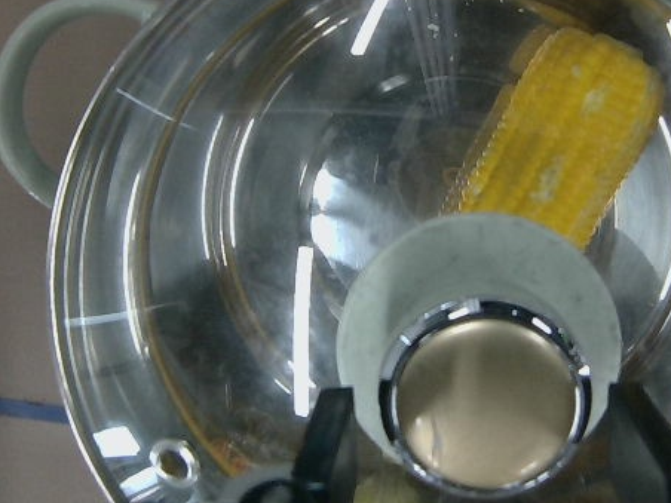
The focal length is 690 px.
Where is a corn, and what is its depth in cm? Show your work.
Pixel: (566, 132)
Edges: (495, 108), (625, 173)
Span in pixels = √((625 - 495)² + (173 - 108)²) = 145 px
Actual span ≈ 5.2 cm
Depth = focal length × actual span / span in pixels = 690 × 5.2 / 145 = 24.7 cm
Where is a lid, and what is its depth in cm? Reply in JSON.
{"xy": [285, 122], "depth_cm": 25.7}
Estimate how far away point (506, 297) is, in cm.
14.5
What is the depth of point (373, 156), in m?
0.28
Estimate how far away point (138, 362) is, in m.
0.21
